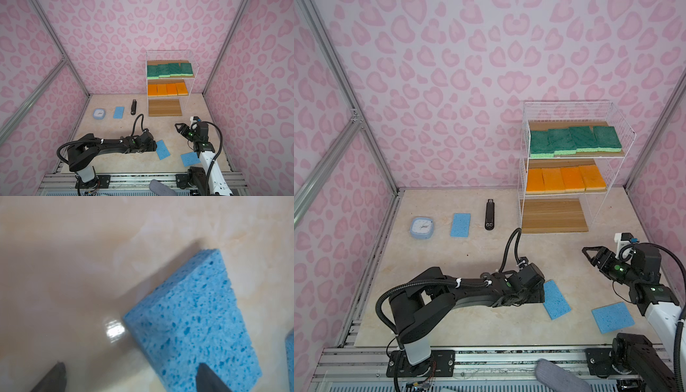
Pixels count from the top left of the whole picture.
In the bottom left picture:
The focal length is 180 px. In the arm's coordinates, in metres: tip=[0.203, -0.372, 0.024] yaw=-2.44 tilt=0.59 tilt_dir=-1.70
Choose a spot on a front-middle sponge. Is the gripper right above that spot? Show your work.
Front-middle sponge: at (189, 322)
Spot straight below the gripper: (114, 357)
Offset right in the picture ≈ 0.045 m
Offset up in the picture ≈ 0.018 m
Picture right, in the arm's axes = (cos(yaw), sin(yaw)) = (cos(-2.44), sin(-2.44)) = (-0.764, -0.645)
Picture up, in the arm's axes = (-sin(yaw), cos(yaw)) = (0.645, -0.764)
Move = offset right × picture right + offset up × picture up = 0.045 × (-0.764, -0.645) + 0.018 × (0.645, -0.764) = (-0.023, -0.043) m
Goal = tip + move = (0.203, -0.372) + (-0.023, -0.043) = (0.180, -0.415) m
Length of the move = √((-0.023)² + (-0.043)²) = 0.049 m
Lined up (within 0.02 m)? 0.049 ≥ 0.02, so no
